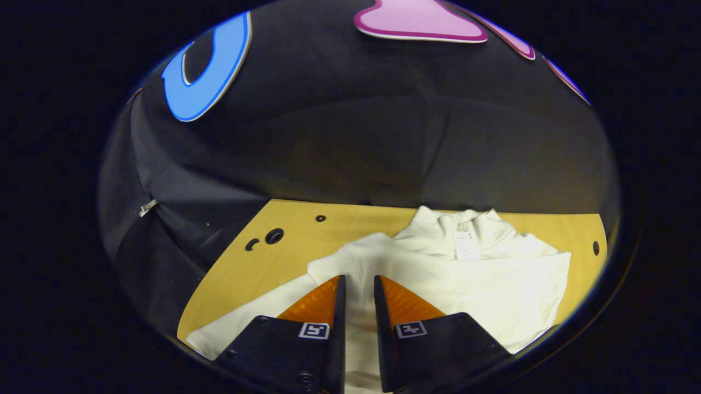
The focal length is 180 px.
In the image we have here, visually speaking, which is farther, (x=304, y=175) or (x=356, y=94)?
(x=304, y=175)

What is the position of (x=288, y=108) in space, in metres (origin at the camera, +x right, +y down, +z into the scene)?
(-0.084, -0.140, 0.193)

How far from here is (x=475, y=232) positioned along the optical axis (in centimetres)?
25.4

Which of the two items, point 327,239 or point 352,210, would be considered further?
point 352,210

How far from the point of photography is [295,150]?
10.62 inches

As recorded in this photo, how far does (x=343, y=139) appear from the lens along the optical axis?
0.762ft

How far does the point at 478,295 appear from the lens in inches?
6.38

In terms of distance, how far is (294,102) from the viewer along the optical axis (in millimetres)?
183

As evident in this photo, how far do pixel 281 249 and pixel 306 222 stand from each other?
3.69 inches

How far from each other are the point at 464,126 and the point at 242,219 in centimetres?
63.5

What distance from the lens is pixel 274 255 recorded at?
32.7 centimetres

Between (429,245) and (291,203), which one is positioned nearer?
(429,245)

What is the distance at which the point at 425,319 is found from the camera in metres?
0.065

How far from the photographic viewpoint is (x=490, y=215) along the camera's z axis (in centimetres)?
26.8

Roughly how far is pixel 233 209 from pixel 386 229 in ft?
1.555

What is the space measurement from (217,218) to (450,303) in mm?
670

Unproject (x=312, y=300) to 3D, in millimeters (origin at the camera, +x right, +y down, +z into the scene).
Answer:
(-26, 75, 99)
